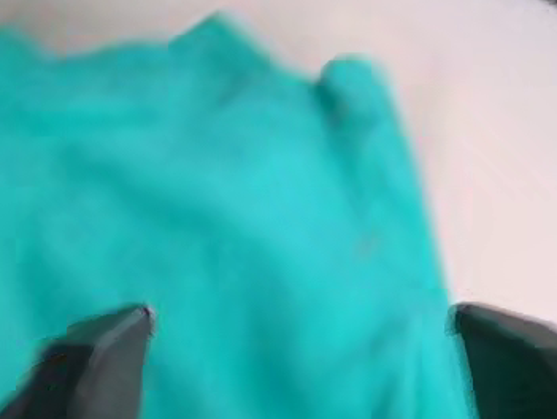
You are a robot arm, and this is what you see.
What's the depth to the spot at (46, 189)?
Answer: Roughly 24.5 centimetres.
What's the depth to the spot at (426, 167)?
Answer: Roughly 30.6 centimetres.
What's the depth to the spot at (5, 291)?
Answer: Roughly 20.4 centimetres.
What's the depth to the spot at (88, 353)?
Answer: Roughly 7.5 centimetres.
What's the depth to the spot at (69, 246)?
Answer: Roughly 22.0 centimetres.
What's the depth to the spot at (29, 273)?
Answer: Roughly 21.0 centimetres.
